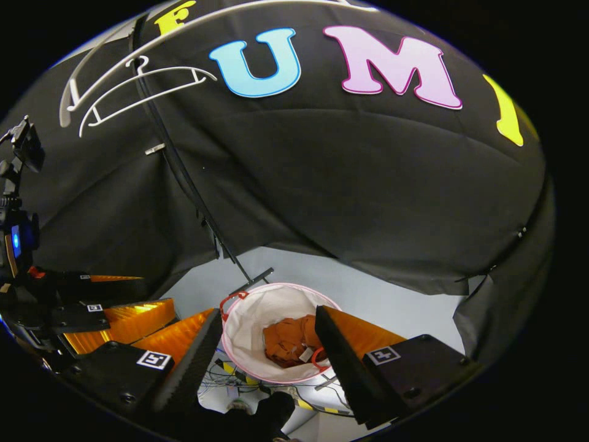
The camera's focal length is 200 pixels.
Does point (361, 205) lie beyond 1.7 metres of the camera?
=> No
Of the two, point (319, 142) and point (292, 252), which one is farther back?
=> point (292, 252)
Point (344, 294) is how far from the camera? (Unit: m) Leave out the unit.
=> 0.93
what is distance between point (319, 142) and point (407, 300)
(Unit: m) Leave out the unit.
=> 0.93
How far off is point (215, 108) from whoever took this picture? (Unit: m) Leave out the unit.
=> 0.56
